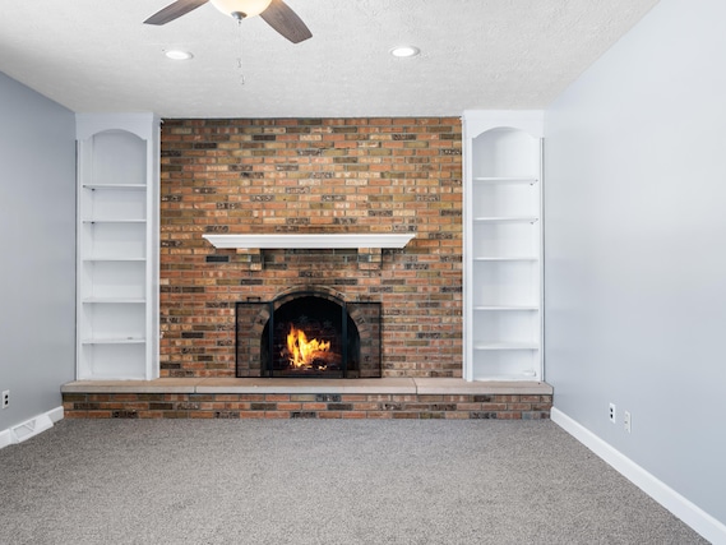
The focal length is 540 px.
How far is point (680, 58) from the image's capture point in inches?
101

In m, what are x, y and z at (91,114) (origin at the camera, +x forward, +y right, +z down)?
(4.54, -2.30, -1.34)

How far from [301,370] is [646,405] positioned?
2725mm

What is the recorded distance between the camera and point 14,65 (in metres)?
3.47

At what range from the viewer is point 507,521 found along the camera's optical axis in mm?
2499

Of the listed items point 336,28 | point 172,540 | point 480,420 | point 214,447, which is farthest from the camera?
point 480,420

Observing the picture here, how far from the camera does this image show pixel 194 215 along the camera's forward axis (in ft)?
15.5

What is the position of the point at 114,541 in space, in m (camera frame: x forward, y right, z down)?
(2.29, -1.06, 1.15)

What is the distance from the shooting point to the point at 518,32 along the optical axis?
10.0 feet

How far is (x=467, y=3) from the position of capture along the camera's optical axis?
272 centimetres

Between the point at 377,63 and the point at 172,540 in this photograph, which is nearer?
the point at 172,540

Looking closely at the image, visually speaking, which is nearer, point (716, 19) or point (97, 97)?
point (716, 19)

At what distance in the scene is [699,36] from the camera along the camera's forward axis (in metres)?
2.42

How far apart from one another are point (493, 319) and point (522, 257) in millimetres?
608

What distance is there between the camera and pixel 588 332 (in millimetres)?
3606

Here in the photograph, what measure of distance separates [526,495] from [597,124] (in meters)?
2.30

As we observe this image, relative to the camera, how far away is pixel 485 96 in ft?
13.7

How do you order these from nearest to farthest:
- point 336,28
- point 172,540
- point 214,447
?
point 172,540 → point 336,28 → point 214,447

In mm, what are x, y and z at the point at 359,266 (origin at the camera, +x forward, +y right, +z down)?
(4699, -34, -56)

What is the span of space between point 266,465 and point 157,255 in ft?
7.49

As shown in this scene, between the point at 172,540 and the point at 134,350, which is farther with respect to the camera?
the point at 134,350

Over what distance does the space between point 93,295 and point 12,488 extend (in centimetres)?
210

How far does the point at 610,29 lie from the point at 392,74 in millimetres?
1346
